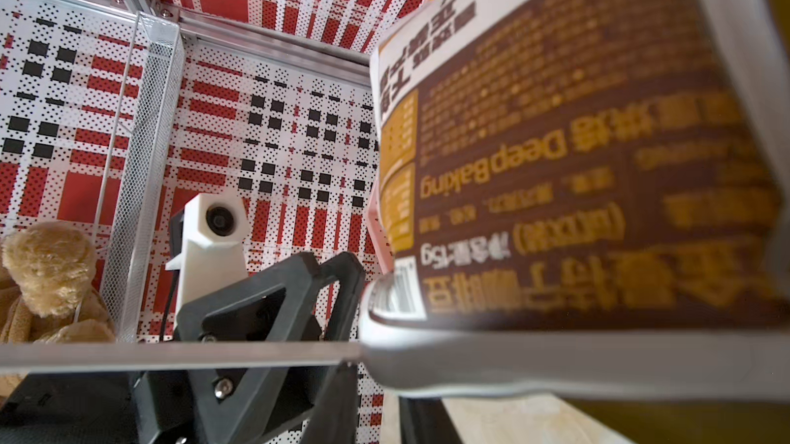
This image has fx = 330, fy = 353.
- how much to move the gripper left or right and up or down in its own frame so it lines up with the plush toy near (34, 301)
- left by 362 mm, then down by 158 mm
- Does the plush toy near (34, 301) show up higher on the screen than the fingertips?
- yes
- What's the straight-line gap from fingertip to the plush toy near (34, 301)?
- about 443 mm
